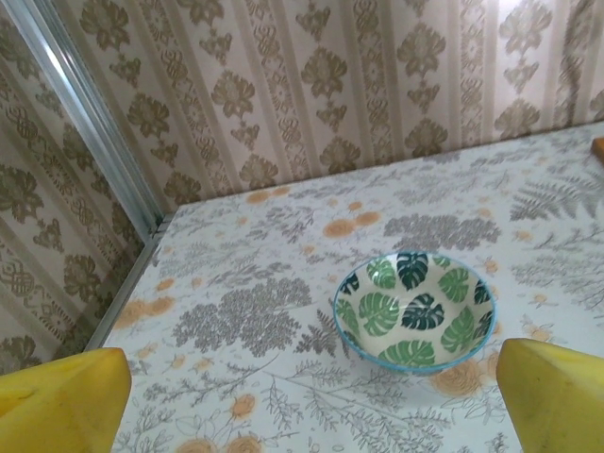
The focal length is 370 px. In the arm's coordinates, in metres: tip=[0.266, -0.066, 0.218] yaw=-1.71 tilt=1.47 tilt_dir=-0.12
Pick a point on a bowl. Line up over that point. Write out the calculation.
Bowl: pixel (415, 307)
Going straight down, the gripper lands: below the image
Error right in the image ≈ 0.065 m
Error up in the image ≈ 0.188 m
Image right, in the arm's axes = (cos(yaw), sin(yaw)) = (cos(-1.71), sin(-1.71)) = (-0.139, -0.990)
Image up, in the arm's axes = (-sin(yaw), cos(yaw)) = (0.990, -0.139)
Move = error right · image right + error up · image up = 0.065 · (-0.139, -0.990) + 0.188 · (0.990, -0.139) = (0.177, -0.090) m
New position = tip + move = (0.266, -0.066) + (0.177, -0.090) = (0.443, -0.156) m
Length of the move = √(0.177² + (-0.090)²) = 0.199 m
Lined up before moving (within 0.02 m)? 0.199 ≥ 0.02, so no
